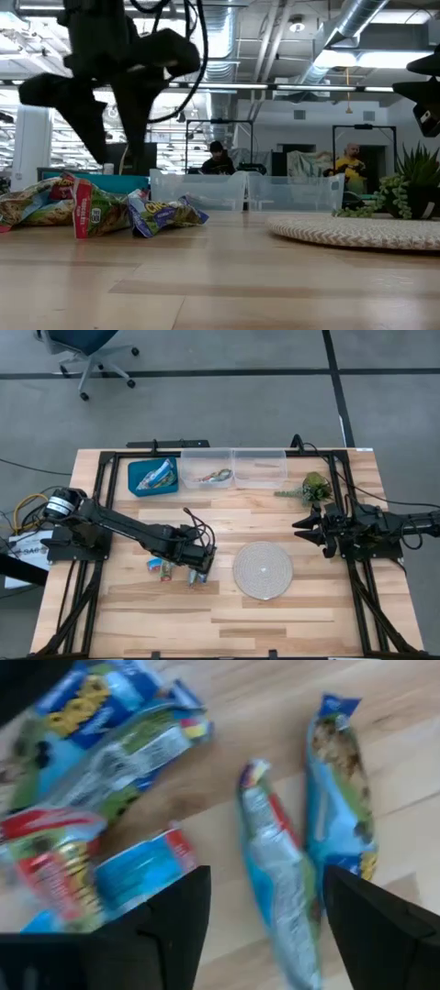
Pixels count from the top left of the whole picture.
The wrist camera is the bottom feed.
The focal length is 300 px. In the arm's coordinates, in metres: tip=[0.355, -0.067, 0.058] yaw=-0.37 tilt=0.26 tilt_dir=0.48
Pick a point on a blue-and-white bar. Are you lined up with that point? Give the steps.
Blue-and-white bar: pixel (274, 876)
Where the gripper would land: (250, 854)
Offset right in the image ≈ 0.012 m
Offset up in the image ≈ -0.011 m
Image right, in the arm's axes = (cos(yaw), sin(yaw)) = (cos(-0.37), sin(-0.37)) = (0.932, -0.362)
Image up, in the arm's axes = (-sin(yaw), cos(yaw)) = (0.362, 0.932)
Move = offset right × image right + offset up × image up = 0.012 × (0.932, -0.362) + (-0.011) × (0.362, 0.932) = (0.007, -0.015) m
Goal = tip + move = (0.355, -0.067) + (0.007, -0.015) = (0.362, -0.082) m
Distance to move = √(0.007² + (-0.015)²) = 0.017 m
Lined up (within 0.02 m)? 0.017 < 0.02, so yes
